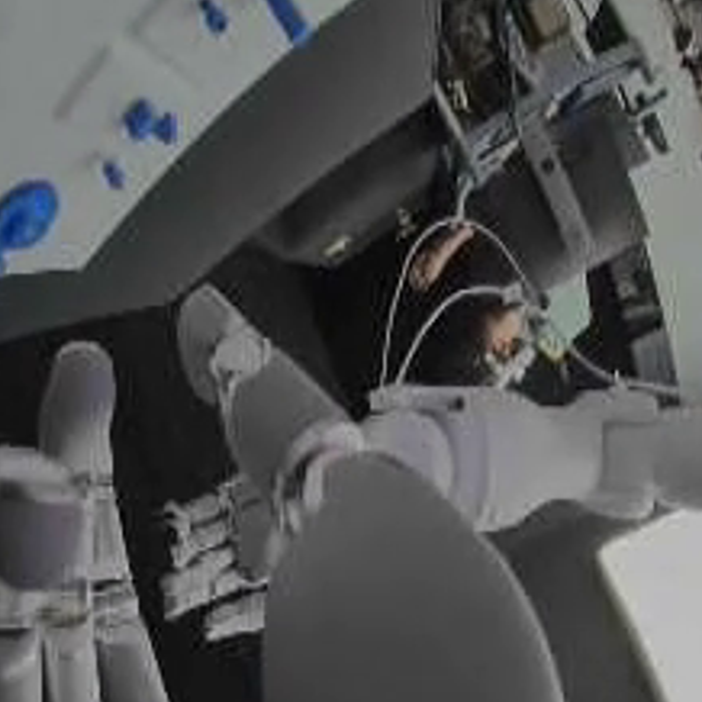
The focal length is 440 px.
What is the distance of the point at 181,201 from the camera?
20.72 inches

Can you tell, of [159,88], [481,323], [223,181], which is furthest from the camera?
[481,323]

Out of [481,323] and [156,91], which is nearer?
[156,91]

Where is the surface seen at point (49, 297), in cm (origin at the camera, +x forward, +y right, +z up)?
(46.6, -37.3, 7.5)

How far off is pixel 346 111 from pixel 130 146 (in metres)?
0.349

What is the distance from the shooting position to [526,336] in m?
2.151

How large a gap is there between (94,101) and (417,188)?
172.2 cm

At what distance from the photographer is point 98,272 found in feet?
1.713

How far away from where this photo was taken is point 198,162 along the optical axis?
1.531 ft

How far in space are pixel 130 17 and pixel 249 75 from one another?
15.9 cm

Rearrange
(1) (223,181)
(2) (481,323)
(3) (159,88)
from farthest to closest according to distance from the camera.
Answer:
(2) (481,323) > (1) (223,181) > (3) (159,88)

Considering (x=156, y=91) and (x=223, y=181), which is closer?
(x=156, y=91)

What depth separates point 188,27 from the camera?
0.259m

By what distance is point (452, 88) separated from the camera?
1430mm

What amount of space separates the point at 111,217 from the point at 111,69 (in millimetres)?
199

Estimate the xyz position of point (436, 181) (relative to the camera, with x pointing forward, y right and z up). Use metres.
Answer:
(1.869, 0.379, 0.567)

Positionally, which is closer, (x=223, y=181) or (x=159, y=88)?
(x=159, y=88)

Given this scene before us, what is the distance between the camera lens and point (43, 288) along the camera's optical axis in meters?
0.433

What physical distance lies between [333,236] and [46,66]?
1647 millimetres

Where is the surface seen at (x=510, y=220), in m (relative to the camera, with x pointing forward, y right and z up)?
(1.359, 0.500, 0.328)

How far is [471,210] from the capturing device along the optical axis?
1.392 metres

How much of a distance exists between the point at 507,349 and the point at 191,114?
1.872m

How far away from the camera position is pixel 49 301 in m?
0.475
